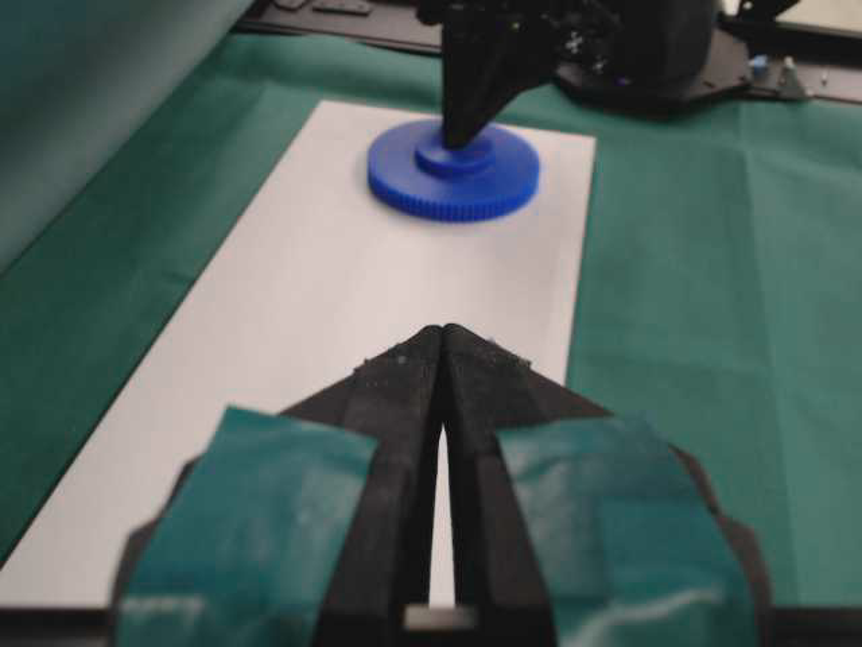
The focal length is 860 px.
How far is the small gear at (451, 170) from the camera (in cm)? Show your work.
Actual size ≈ 11.1 cm
Edges: (367, 161), (538, 181)
Size in pixels = √((538 − 367)² + (181 − 161)²) = 172 px
Depth = focal length × actual size / size in pixels = 860 × 11.1 / 172 = 55.5 cm
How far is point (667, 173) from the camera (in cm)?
59.3
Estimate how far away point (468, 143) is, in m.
0.55
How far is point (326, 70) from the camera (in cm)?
69.2
